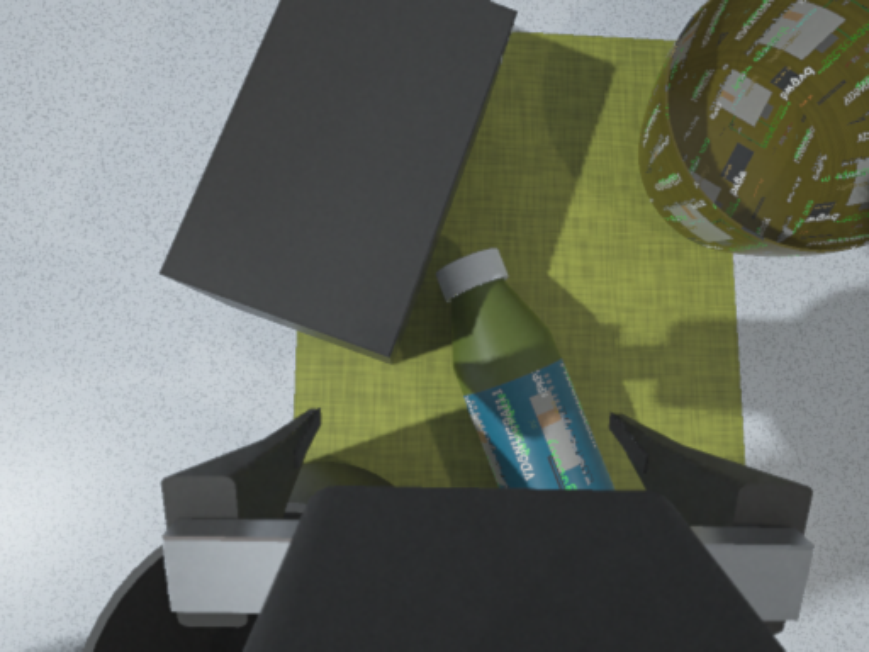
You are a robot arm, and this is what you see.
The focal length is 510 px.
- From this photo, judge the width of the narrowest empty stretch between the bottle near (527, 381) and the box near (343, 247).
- Roughly 0.5 cm
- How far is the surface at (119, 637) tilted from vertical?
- Roughly 1°
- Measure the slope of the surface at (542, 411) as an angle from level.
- Roughly 3°
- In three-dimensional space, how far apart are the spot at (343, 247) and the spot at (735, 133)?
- Roughly 22.6 cm
